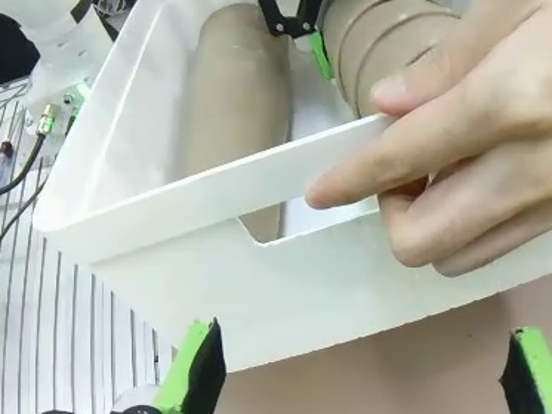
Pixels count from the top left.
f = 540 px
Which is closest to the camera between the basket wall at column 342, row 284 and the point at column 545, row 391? Weighing the basket wall at column 342, row 284 against the point at column 545, row 391 for camera distance, the nearer is the point at column 545, row 391.
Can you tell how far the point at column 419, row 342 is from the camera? The z-distance from the camera to the point at column 419, row 342 is 45 centimetres.
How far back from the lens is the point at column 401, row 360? The distance from the camera to the point at column 401, row 360 is 44 centimetres.
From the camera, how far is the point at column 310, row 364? The point at column 310, row 364 has a depth from the camera of 46 centimetres.
